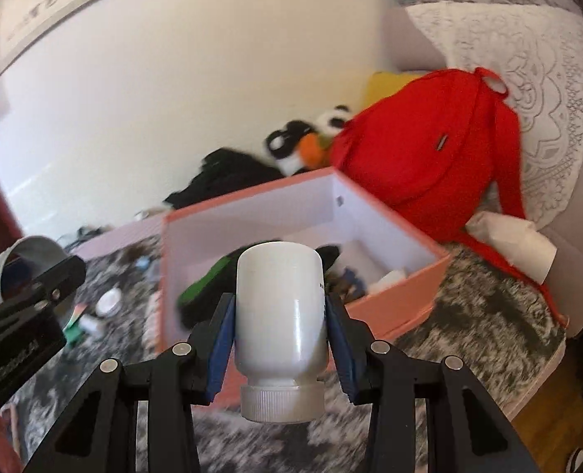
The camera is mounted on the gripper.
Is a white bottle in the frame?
Yes

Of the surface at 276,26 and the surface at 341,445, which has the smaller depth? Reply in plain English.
The surface at 341,445.

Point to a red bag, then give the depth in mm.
423,150, 436 millimetres

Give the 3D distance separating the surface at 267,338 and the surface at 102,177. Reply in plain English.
Around 918 millimetres, point to point.

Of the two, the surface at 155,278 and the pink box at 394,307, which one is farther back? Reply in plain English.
Looks like the surface at 155,278.

